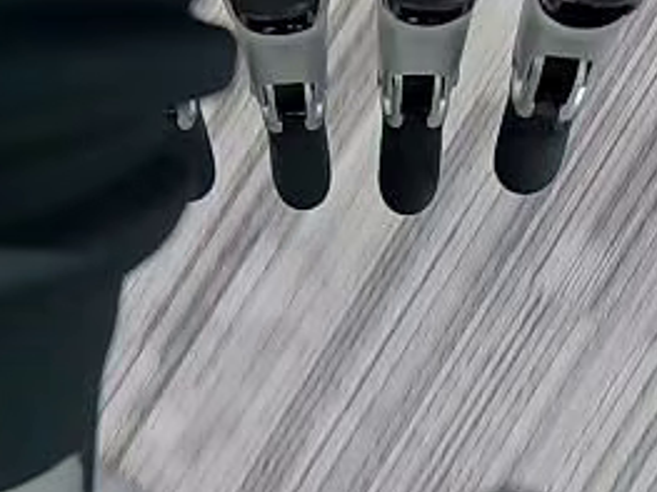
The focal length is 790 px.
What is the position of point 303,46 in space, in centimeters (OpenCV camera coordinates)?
(-0.5, -3.5, 15.0)

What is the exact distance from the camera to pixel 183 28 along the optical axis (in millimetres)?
66

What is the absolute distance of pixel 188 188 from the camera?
80 millimetres

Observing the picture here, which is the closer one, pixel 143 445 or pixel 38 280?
pixel 38 280

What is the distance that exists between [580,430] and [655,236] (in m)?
0.141

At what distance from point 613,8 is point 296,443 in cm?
45.8

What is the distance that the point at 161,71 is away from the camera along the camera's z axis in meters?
0.064

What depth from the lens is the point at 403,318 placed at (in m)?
0.555

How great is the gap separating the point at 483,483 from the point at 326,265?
0.627ft

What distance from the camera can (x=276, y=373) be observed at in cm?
56.1

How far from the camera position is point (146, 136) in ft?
0.216

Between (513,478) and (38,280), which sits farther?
(513,478)

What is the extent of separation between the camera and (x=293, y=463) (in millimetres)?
537

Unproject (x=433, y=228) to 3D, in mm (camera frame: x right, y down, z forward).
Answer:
(74, -11, 571)

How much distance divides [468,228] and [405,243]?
45 mm

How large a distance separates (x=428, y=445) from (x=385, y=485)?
40 mm

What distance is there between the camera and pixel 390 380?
543 millimetres

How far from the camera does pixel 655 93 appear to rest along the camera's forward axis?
0.576 metres

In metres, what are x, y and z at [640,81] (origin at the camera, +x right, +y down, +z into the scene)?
(0.217, -0.111, 0.581)

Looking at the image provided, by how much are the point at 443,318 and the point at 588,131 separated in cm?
16.4
